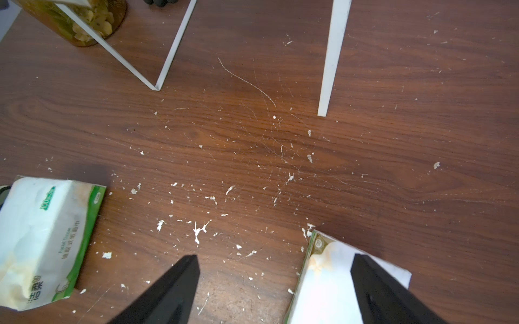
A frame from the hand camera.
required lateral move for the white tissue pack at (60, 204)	left
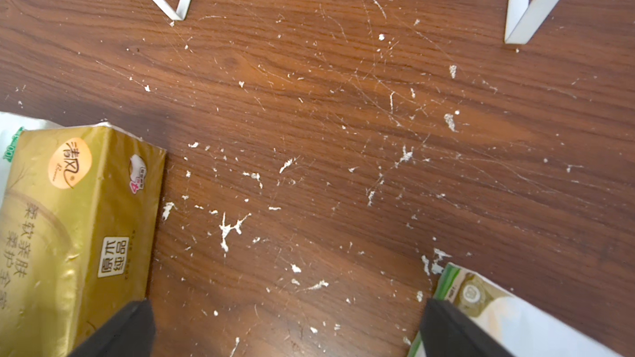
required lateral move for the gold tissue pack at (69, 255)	left
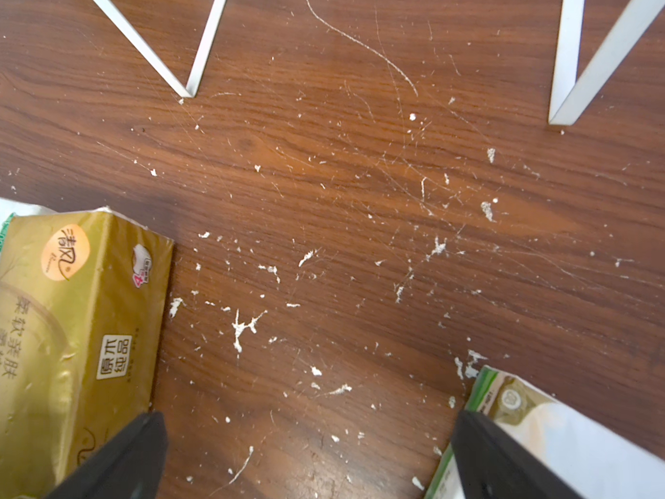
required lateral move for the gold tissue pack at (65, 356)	left
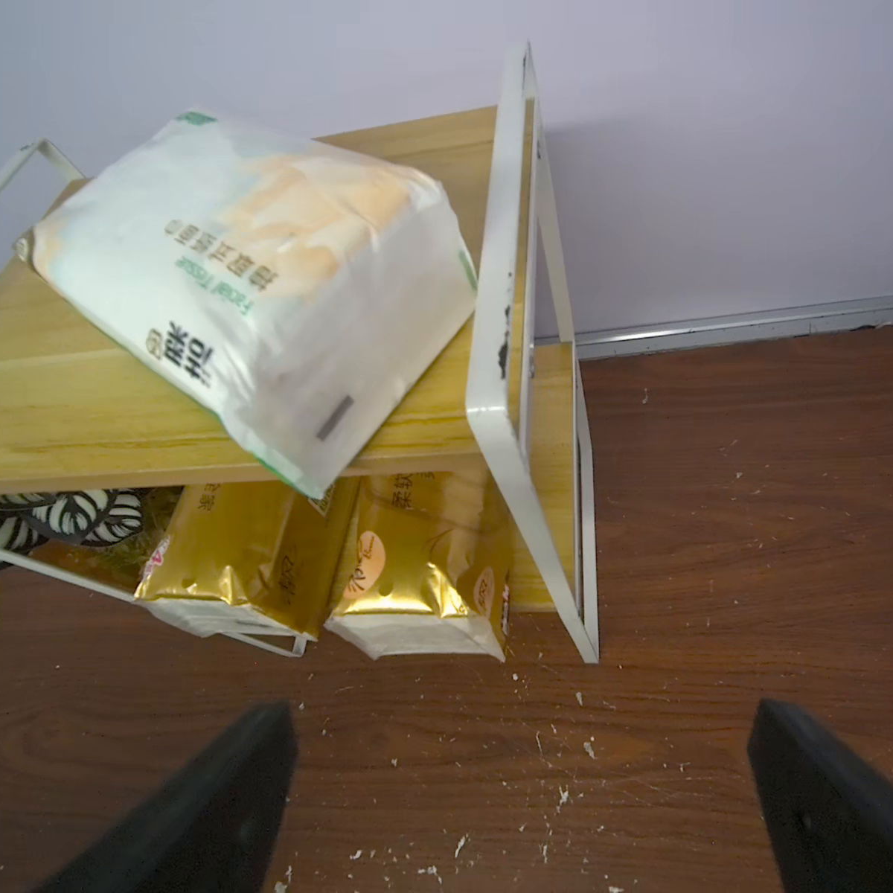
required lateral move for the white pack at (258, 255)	left
